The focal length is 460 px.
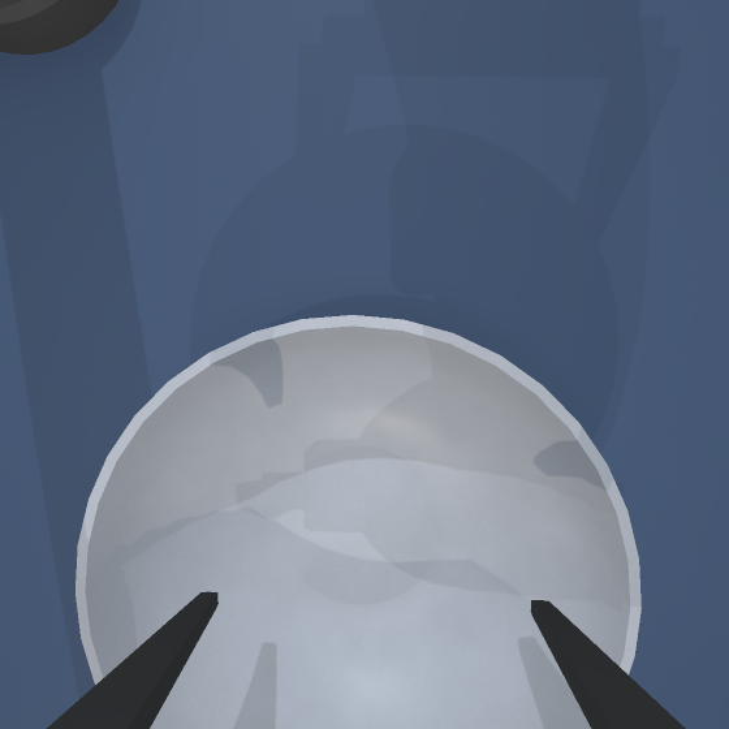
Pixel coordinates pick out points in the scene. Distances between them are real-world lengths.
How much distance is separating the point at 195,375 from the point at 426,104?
131 mm

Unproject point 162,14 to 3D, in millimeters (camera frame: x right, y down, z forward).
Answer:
(-77, -133, 175)

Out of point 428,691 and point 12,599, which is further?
point 12,599

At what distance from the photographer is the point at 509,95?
171 millimetres

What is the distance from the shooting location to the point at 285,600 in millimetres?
181

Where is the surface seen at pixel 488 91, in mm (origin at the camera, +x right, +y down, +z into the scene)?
(46, -102, 172)

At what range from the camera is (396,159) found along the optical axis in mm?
174

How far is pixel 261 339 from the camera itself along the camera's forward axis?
0.126 metres

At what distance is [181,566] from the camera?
0.538 feet

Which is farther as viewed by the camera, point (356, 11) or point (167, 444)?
point (356, 11)

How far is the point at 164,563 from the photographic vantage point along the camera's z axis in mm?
159

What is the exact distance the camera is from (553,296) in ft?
0.575

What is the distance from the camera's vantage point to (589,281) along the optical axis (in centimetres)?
17.4

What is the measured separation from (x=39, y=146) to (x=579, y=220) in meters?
0.211

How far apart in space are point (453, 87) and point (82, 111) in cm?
14.3

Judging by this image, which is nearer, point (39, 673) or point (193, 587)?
point (193, 587)
